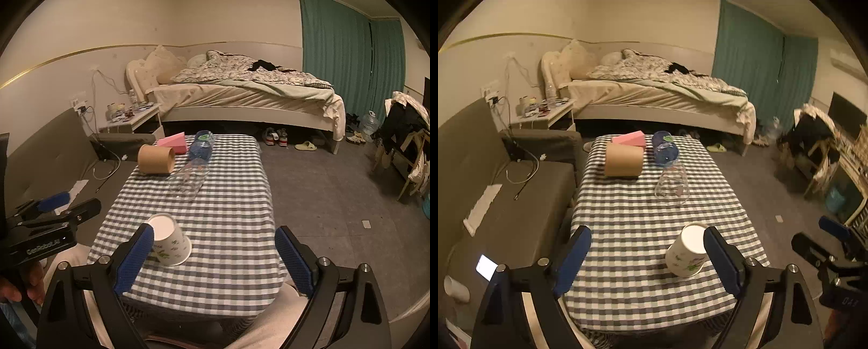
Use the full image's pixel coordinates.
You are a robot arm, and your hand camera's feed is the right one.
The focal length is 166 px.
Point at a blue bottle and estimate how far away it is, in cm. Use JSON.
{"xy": [665, 150], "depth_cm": 44.2}
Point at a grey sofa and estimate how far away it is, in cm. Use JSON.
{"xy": [505, 204], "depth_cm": 52.9}
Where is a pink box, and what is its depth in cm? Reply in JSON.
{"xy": [630, 139], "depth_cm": 46.7}
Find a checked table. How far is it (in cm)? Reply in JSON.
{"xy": [631, 214], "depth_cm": 33.5}
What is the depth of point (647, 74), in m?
1.302
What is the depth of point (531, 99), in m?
0.961
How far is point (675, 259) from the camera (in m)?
0.234
